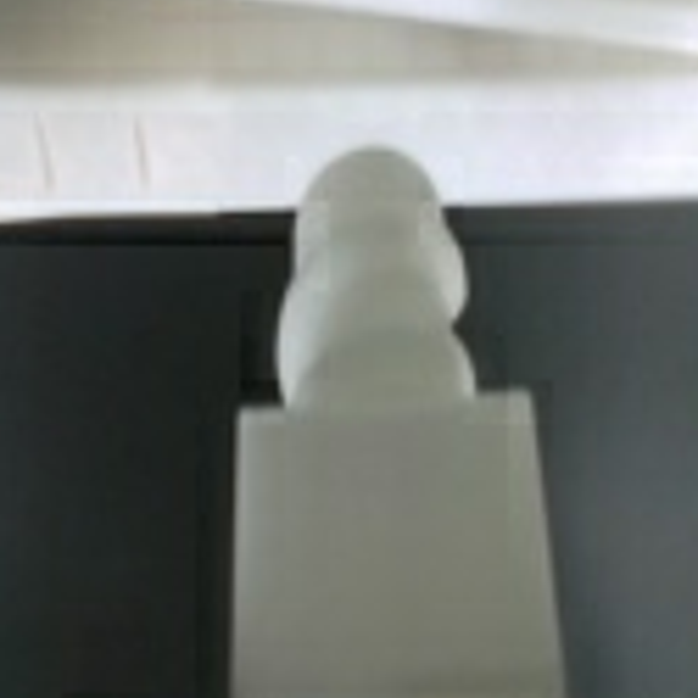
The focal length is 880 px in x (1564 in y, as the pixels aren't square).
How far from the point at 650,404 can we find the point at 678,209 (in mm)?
50

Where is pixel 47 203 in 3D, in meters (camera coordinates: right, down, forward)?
(-0.065, -0.018, 0.190)

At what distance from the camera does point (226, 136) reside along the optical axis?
0.607ft

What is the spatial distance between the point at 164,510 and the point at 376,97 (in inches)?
5.84

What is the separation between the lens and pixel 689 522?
0.312 meters

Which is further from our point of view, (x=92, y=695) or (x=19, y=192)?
(x=92, y=695)

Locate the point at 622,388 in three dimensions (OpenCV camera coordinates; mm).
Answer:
(85, 7, 276)

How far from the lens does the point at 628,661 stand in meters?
0.355

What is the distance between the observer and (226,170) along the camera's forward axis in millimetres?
189

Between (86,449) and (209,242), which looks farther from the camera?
(86,449)

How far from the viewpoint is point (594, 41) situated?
7.27 inches

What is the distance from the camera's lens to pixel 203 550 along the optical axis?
0.311 metres

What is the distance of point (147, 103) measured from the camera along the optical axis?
0.592 ft

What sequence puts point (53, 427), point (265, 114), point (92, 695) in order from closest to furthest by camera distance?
point (265, 114), point (53, 427), point (92, 695)

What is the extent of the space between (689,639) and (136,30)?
0.263 m

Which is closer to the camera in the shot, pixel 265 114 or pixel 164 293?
pixel 265 114

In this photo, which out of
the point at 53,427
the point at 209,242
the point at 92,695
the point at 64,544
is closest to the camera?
the point at 209,242

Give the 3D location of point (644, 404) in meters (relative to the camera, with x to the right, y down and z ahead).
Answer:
(0.093, 0.010, 0.280)

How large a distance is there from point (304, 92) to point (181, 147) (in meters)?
0.027

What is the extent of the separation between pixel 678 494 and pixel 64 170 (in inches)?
8.45

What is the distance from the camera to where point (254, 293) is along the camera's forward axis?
25.1cm

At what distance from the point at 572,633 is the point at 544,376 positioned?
0.313ft

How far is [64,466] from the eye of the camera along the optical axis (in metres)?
0.286
